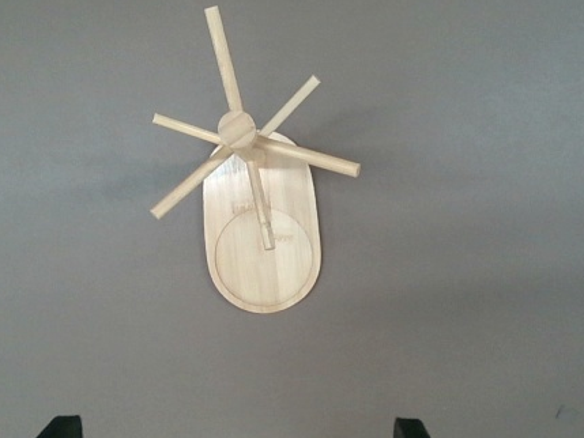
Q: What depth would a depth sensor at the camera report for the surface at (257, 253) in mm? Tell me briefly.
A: Depth: 633 mm.
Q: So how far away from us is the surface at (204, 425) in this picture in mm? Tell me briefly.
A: 650 mm from the camera.
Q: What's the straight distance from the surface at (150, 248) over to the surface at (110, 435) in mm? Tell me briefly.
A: Somewhere around 248 mm.
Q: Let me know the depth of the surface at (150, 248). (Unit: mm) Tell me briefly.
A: 639 mm or so.
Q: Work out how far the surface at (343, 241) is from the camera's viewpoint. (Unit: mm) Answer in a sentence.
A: The camera is 646 mm from the surface at (343, 241).
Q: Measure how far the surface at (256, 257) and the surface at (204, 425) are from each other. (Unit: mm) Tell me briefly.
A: Close to 225 mm.
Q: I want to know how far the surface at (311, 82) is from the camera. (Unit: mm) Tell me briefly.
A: Depth: 470 mm.
